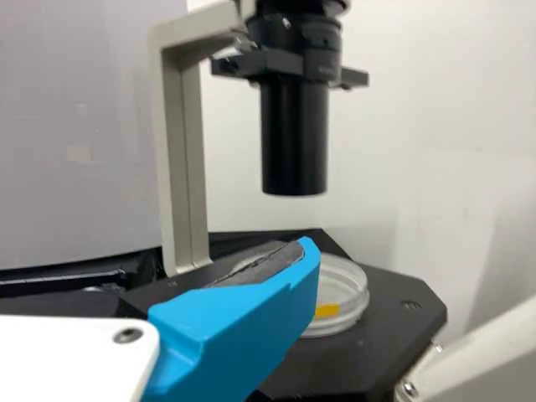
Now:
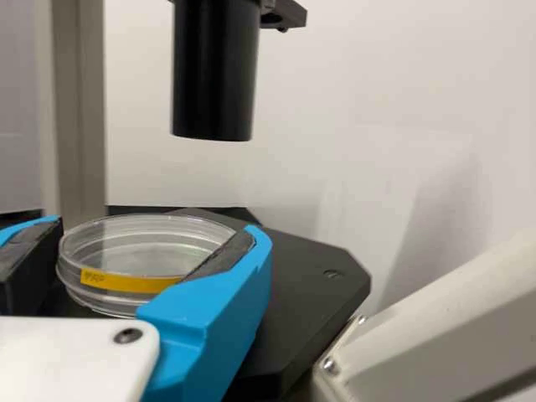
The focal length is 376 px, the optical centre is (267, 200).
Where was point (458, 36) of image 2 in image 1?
[517, 99]
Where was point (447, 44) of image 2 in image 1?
[508, 106]
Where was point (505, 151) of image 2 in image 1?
out of view
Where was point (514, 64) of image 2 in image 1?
out of view
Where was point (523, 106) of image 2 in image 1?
out of view
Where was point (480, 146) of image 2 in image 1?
out of view
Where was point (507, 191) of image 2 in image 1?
out of view
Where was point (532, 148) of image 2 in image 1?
out of view
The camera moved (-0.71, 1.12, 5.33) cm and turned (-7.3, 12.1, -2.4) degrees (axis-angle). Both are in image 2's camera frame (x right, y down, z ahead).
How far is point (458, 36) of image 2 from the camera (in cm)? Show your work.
Same point in image 1: (517, 99)
Lens distortion: small
With the camera's turn undone = (517, 99) rotated by (7.3, -12.1, 2.4) degrees = (427, 68)
Parallax in y = 68 - 36 = 32 px
Pixels from centre = 68 - 200 = -132 px
Depth = (focal length · move down - pixels from centre · move ahead) / parallax = (376 · 1.12 - (-132) · 5.33) / 32 = (421.12 - (-703.56)) / 32 = 1124.68 / 32 = 35.1 cm
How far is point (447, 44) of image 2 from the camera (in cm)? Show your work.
Same point in image 1: (508, 106)
Lens distortion: small
With the camera's turn undone = (508, 106) rotated by (7.3, -12.1, 2.4) degrees = (419, 74)
Parallax in y = 74 - 44 = 30 px
Pixels from centre = 74 - 200 = -126 px
Depth = (focal length · move down - pixels from centre · move ahead) / parallax = (376 · 1.12 - (-126) · 5.33) / 30 = (421.12 - (-671.58)) / 30 = 1092.7 / 30 = 36.4 cm
